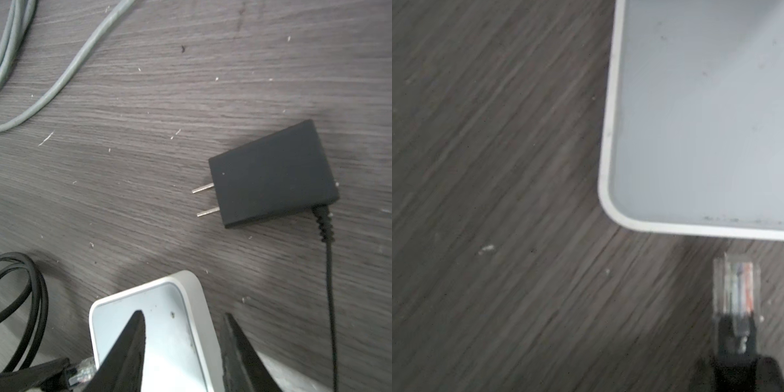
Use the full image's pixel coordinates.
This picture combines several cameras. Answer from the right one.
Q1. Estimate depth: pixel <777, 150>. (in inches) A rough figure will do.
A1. around 3 inches

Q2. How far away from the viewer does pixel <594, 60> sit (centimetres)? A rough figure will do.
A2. around 12 centimetres

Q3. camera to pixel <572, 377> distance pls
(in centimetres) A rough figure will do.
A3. around 12 centimetres

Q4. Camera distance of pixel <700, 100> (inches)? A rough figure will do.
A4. around 4 inches

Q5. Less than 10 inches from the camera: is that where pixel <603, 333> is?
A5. yes

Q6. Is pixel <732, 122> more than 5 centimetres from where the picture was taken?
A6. yes

